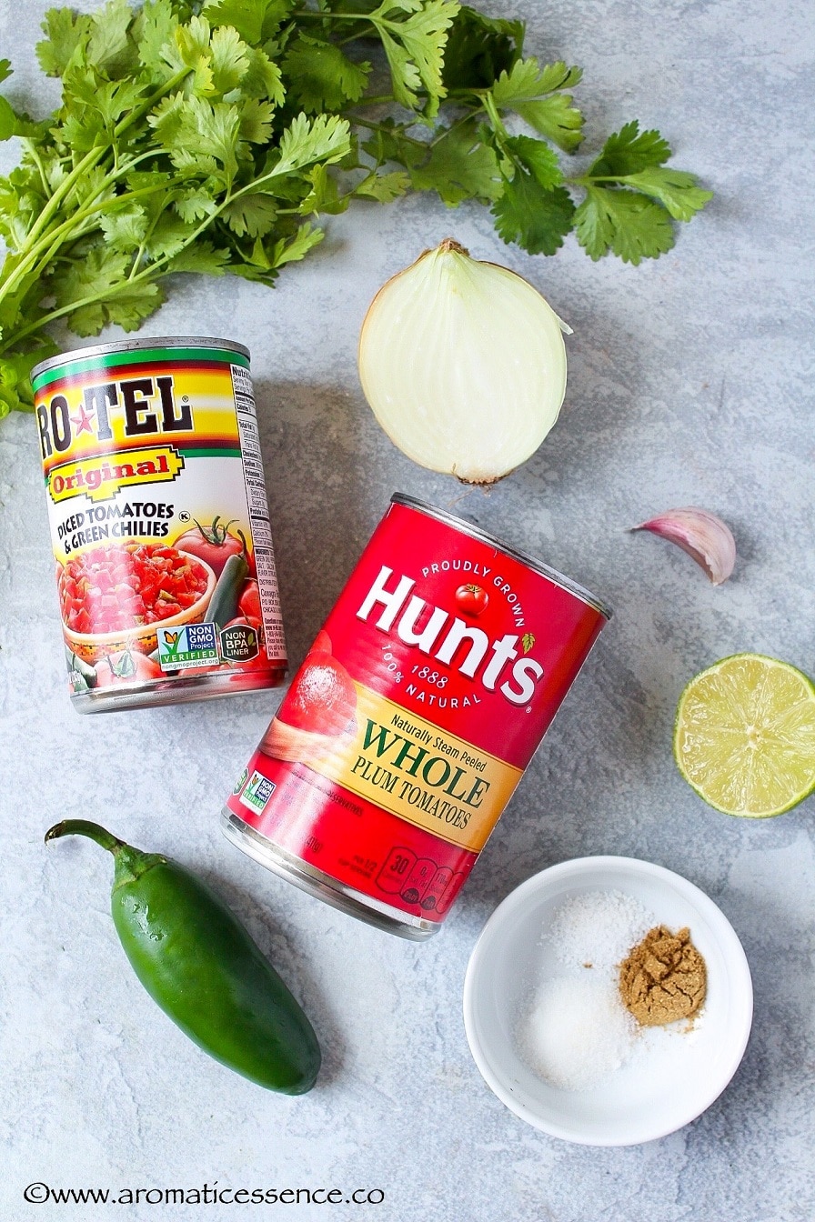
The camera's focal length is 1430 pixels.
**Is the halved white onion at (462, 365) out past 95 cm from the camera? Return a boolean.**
False

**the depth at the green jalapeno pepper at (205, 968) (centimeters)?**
44.4 cm.

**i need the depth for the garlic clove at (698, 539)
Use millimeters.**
461 mm.

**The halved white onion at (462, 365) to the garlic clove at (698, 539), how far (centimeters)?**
9.5 cm.

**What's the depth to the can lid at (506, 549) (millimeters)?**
401 mm.

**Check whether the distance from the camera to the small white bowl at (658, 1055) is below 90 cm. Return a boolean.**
True

